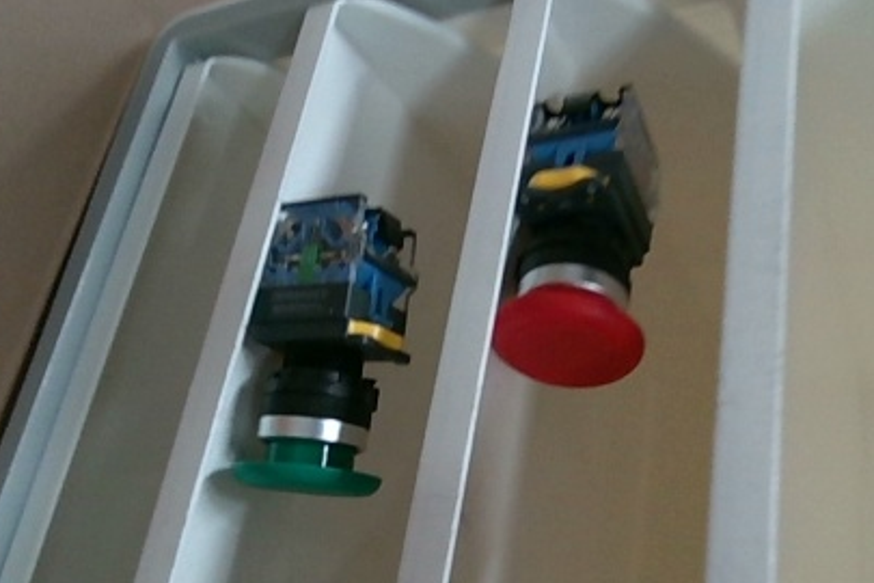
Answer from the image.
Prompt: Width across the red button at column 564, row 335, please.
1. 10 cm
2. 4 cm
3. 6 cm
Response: 2.

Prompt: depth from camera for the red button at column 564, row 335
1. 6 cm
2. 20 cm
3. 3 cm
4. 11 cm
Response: 2.

